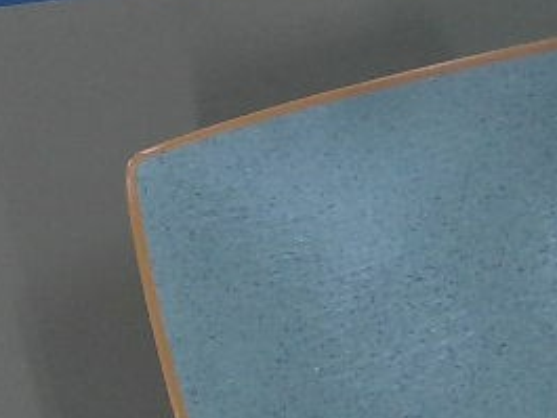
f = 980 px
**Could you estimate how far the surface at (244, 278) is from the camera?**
approximately 37.5 centimetres

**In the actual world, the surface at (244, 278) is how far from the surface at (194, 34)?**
approximately 12.1 centimetres

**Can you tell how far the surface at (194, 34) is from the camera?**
approximately 43.2 centimetres

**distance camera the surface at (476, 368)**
approximately 40.4 centimetres

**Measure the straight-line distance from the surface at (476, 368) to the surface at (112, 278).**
approximately 15.3 centimetres

